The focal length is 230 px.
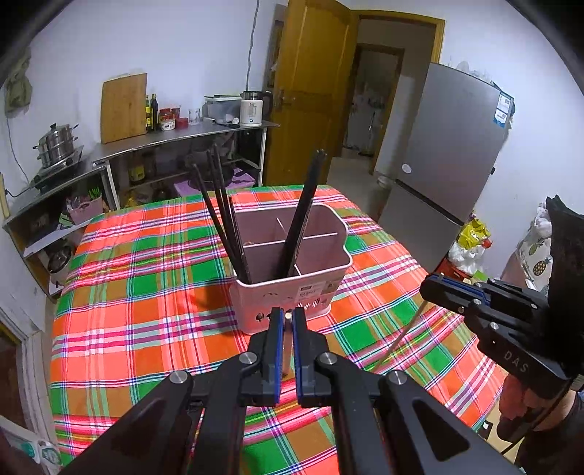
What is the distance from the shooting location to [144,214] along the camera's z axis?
475mm

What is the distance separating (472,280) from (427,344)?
44.11 inches

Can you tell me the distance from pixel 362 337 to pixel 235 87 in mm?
1835

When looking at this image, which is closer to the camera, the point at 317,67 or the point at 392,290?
the point at 392,290

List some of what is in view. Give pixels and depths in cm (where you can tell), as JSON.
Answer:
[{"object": "steamer pot", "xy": [58, 143]}, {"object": "steel counter", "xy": [181, 132], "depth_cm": 107.4}, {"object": "light wooden chopstick", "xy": [288, 344]}, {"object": "plaid cloth", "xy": [145, 292], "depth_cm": 30.7}, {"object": "wooden door", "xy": [310, 91], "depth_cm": 141.8}, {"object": "grey fridge", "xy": [449, 146], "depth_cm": 81.8}]

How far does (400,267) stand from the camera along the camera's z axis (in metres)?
0.44

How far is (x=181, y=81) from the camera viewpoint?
1050 millimetres

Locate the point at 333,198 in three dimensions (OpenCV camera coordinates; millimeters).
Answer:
(129, -167, 638)

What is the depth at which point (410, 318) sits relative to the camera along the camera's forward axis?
0.34 meters

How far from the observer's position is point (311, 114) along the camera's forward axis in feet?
5.18

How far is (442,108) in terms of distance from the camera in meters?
0.74

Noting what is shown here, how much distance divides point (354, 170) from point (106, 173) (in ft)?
9.72

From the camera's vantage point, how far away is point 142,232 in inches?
16.38

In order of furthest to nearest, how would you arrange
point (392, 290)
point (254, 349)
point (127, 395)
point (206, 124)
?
point (206, 124) → point (392, 290) → point (127, 395) → point (254, 349)

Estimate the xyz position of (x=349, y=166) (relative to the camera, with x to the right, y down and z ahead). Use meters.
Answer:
(0.881, -1.319, 3.051)

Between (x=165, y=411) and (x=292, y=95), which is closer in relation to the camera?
(x=165, y=411)

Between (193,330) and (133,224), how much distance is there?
33.6 centimetres

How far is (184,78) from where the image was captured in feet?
3.44
